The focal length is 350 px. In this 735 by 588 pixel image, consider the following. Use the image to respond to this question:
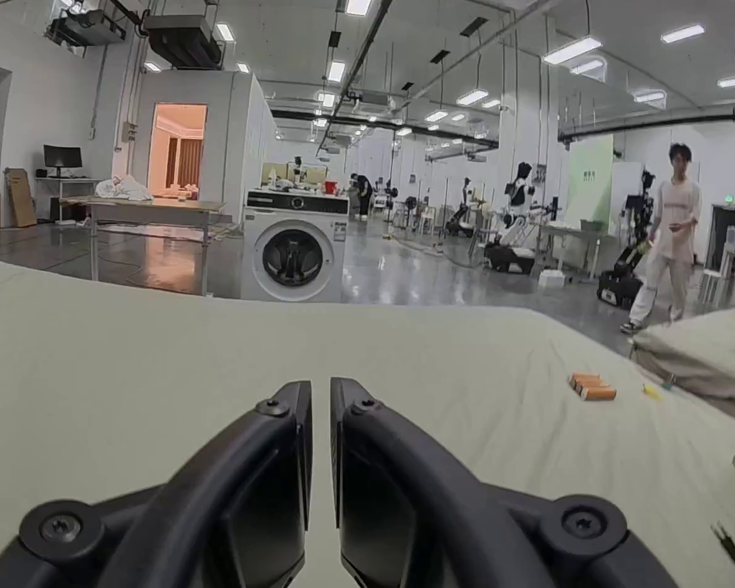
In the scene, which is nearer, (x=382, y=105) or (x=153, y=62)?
(x=153, y=62)

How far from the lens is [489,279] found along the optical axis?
4241mm

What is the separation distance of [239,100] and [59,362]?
21.940 ft

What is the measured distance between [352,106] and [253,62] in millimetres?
3022

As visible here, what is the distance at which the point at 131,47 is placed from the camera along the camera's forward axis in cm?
427.1

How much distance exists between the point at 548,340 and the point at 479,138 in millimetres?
8031

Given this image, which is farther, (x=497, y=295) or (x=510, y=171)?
(x=510, y=171)

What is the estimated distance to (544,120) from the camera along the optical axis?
6.04m

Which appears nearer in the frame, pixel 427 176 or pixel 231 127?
pixel 231 127

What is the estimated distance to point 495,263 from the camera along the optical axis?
4.64 metres

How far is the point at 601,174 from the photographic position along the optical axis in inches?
165.42

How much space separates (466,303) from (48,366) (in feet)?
10.06

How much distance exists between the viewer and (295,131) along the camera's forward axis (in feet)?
23.69

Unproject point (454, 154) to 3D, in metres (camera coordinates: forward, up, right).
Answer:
(7.489, 3.093, 2.051)

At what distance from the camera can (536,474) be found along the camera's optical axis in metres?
0.39

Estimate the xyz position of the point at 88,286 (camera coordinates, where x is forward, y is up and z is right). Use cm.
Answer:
(77.4, -1.2, -75.8)

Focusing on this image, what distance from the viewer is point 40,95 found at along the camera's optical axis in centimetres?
320.7

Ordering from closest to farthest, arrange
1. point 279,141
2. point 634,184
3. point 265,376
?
point 265,376
point 634,184
point 279,141

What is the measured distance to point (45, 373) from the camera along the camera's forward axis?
15.59 inches

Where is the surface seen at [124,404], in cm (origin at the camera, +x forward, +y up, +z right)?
(40.9, -17.1, -33.0)

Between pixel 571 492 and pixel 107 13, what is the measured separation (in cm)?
770.9

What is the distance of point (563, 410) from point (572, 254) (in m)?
5.74

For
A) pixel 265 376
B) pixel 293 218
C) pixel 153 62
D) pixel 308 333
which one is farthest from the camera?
pixel 153 62
